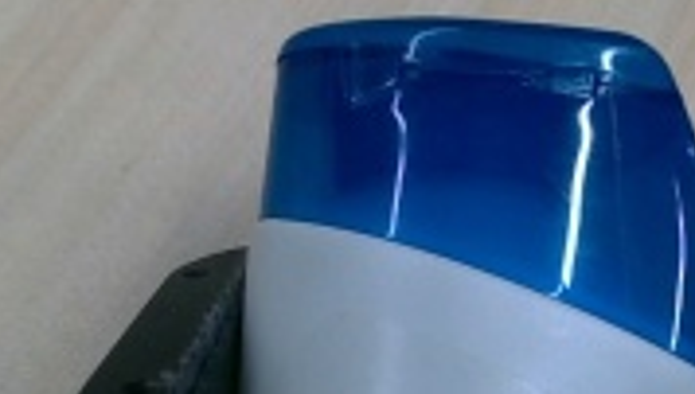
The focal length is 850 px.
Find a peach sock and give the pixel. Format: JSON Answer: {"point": null}
